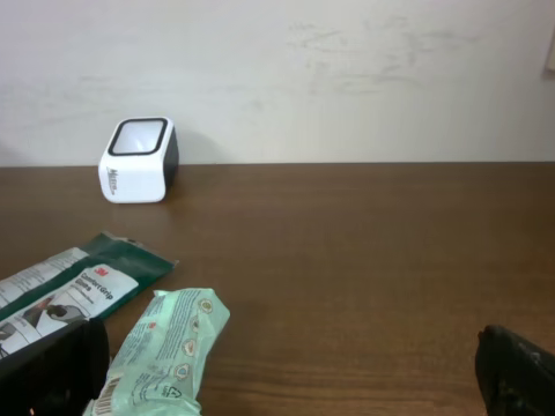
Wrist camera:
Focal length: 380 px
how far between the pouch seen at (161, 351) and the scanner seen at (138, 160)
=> Approx. 31 centimeters
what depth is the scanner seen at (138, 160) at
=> Approx. 51 centimeters
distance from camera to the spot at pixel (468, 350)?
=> Approx. 29 centimeters
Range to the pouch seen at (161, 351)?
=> Approx. 26 centimeters
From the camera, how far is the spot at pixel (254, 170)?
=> Approx. 61 centimeters
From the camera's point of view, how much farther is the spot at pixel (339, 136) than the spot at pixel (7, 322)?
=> Approx. 29 centimeters
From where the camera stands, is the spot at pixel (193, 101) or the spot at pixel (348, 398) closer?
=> The spot at pixel (348, 398)
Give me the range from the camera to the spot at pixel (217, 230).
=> Approx. 46 centimeters
